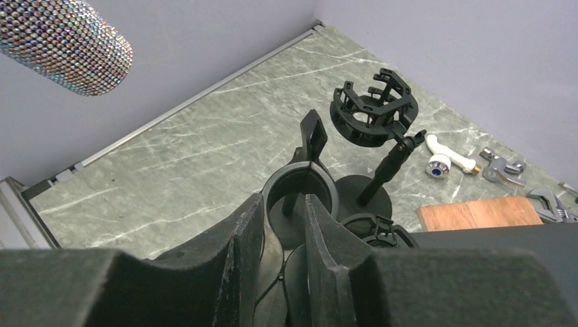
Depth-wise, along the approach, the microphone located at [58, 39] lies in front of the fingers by 3.1 cm.
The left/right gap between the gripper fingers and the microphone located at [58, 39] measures 8.9 cm left.
